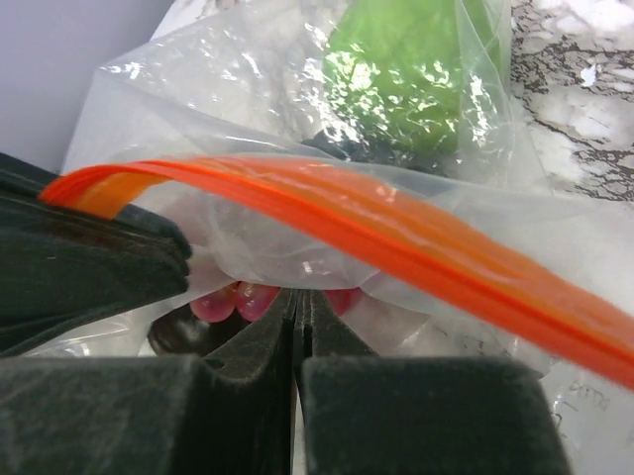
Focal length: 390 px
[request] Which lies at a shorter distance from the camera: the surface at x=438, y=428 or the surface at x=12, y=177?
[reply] The surface at x=438, y=428
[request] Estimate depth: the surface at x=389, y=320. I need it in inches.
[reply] 7 inches
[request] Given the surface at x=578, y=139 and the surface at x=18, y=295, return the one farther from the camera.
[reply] The surface at x=578, y=139
